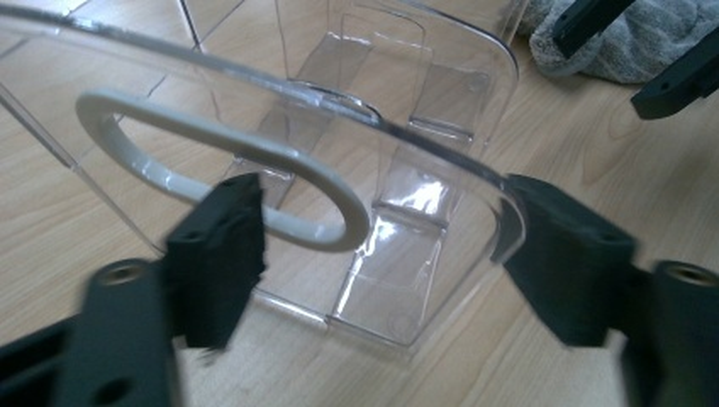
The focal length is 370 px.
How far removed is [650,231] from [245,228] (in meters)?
0.256

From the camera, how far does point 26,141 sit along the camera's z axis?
24.2 centimetres

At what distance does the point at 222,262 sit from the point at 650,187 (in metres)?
0.287

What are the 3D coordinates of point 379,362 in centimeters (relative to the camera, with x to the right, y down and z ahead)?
(1.0, 7.8, 18.1)

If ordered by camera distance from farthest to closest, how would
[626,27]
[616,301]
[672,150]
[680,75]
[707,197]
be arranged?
[626,27] → [672,150] → [707,197] → [680,75] → [616,301]

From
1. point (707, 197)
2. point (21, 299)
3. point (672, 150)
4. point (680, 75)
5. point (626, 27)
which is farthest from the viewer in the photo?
point (626, 27)

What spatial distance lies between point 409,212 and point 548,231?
0.485 ft

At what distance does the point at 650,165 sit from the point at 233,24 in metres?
0.353

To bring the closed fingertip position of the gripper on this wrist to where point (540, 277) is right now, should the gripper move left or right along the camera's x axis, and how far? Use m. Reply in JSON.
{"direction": "right", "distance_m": 0.038}

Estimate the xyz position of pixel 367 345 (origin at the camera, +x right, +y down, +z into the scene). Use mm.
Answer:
(4, 71, 185)

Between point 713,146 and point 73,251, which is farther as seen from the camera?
point 713,146

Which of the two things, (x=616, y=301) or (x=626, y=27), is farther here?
(x=626, y=27)

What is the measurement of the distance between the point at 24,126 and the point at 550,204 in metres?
0.318

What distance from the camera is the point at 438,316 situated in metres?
0.195

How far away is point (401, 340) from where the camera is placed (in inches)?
7.38

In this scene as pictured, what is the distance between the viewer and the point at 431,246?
0.712 feet

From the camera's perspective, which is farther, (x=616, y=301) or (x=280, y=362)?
(x=280, y=362)

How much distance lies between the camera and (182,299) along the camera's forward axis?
0.242ft

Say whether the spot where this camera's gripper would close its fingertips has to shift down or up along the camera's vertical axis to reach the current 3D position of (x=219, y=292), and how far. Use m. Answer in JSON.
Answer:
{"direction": "down", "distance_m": 0.023}

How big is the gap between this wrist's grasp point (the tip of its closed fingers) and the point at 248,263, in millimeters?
41

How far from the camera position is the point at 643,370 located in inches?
2.45

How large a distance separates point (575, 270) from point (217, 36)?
0.333m

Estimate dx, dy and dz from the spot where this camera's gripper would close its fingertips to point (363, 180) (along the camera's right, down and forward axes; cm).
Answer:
(-0.2, -1.0, 13.4)

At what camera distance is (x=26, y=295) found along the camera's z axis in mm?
188

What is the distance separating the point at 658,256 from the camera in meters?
0.221

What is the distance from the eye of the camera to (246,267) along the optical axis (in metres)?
0.088

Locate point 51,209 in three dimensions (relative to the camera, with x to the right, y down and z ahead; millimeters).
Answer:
(-182, 3, 216)
